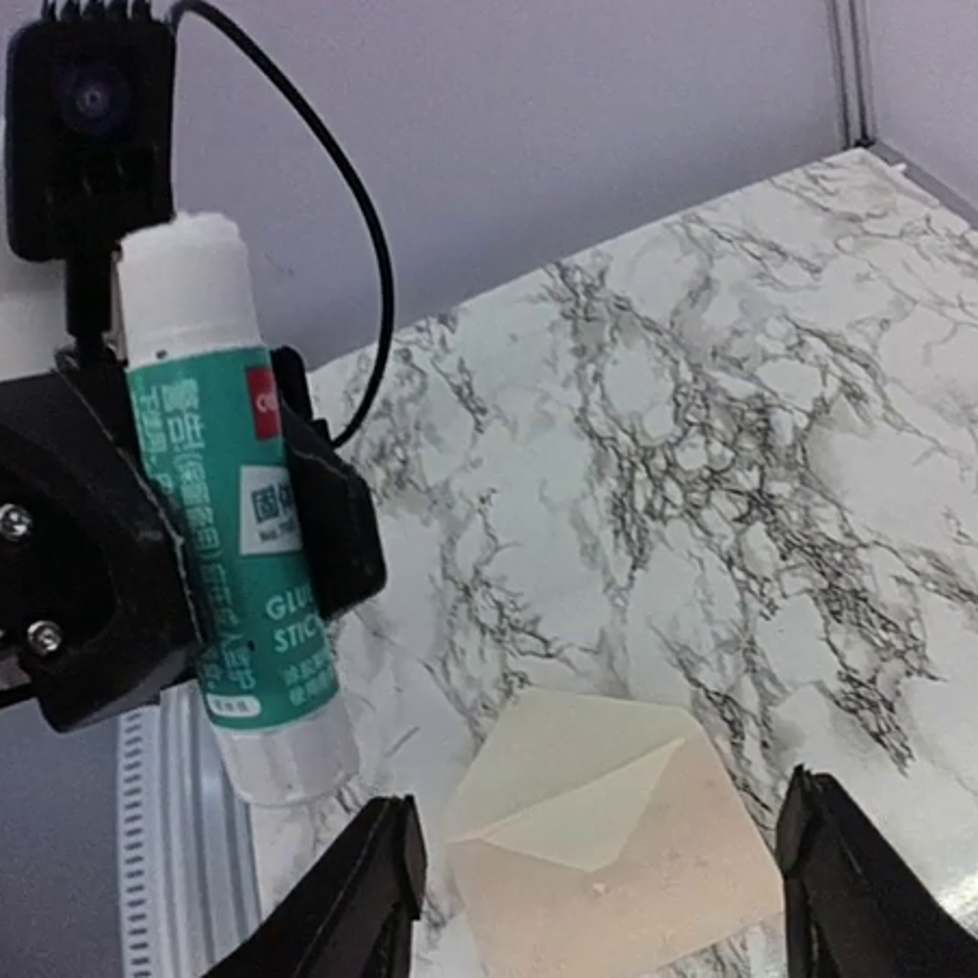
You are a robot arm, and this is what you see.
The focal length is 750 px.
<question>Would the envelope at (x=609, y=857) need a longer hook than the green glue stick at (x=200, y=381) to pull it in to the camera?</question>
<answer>yes</answer>
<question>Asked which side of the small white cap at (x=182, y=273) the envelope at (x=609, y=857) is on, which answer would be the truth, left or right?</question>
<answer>right</answer>
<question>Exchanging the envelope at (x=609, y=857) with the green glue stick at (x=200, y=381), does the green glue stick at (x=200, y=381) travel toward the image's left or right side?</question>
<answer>right</answer>
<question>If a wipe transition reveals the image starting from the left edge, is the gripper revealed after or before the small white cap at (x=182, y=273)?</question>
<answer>after</answer>
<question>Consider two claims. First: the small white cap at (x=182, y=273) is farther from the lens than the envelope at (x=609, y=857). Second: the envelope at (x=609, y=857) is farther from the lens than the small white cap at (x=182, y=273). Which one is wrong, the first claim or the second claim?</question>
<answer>the first claim</answer>
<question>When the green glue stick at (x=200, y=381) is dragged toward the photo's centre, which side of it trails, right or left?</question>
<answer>left</answer>
